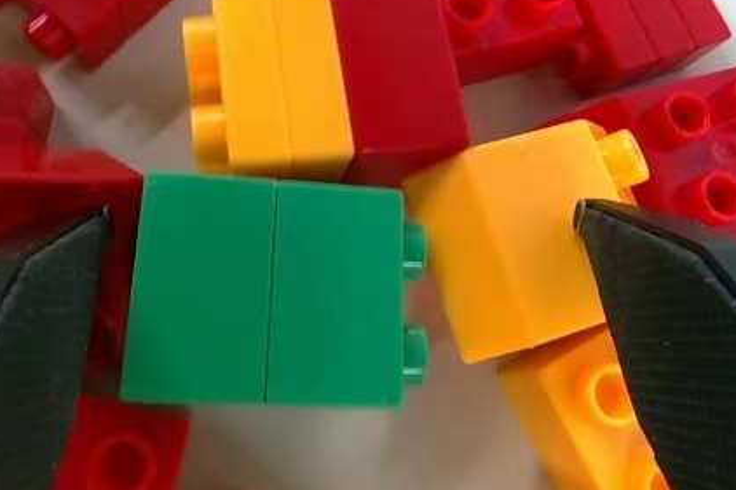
Prompt: Which would survive longer if the image were gradually cropped from the right: the green block @ [197, 326] or the yellow brick @ [508, 260]?
a. the yellow brick
b. the green block
Response: b.

Prompt: Dragging a cursor across the photo from the right edge to the left edge, which would it pass first, the green block @ [197, 326] or the yellow brick @ [508, 260]?
a. the green block
b. the yellow brick
Response: b.

